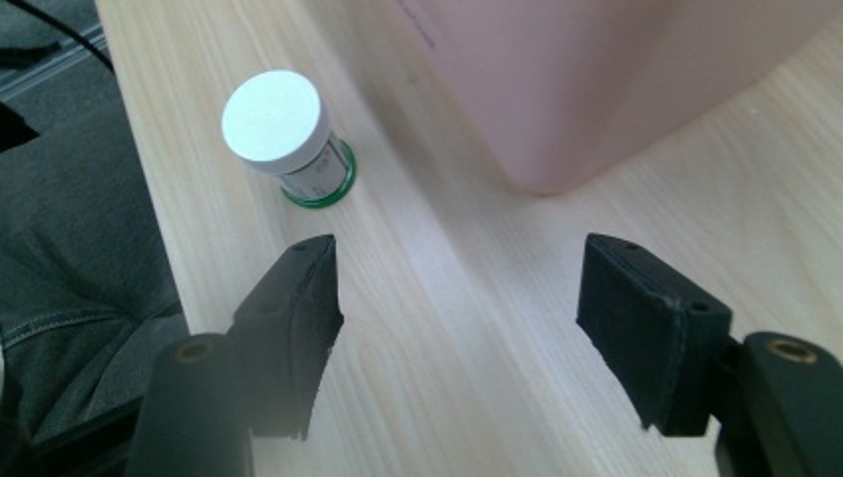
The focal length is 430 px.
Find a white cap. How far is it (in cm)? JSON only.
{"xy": [277, 128], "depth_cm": 16.4}
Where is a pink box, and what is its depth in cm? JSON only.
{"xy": [577, 76], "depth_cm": 12.1}
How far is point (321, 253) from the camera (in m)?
0.094
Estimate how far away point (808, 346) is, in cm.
6.4
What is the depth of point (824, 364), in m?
0.061
